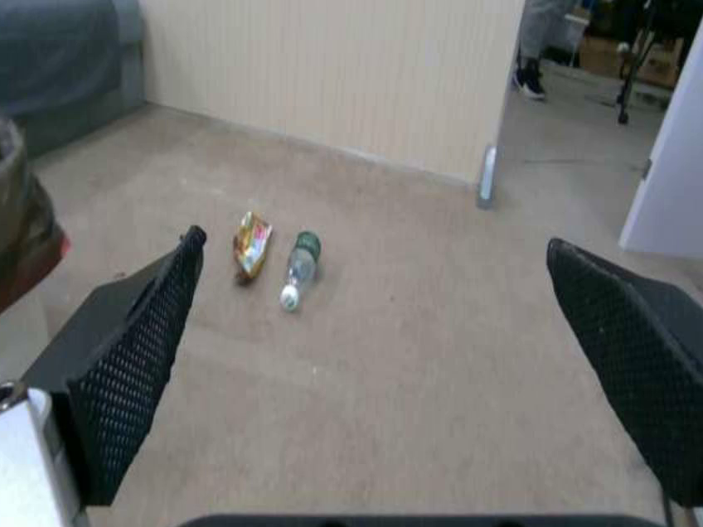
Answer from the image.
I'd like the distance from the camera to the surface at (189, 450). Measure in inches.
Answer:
21.8 in
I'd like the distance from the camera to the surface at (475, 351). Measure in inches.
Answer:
30.4 in
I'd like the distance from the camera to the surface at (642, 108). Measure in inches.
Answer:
107.6 in
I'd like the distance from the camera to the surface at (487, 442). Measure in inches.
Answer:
24.6 in
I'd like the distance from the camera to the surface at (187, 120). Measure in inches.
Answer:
57.5 in
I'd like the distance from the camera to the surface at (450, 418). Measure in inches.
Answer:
25.7 in
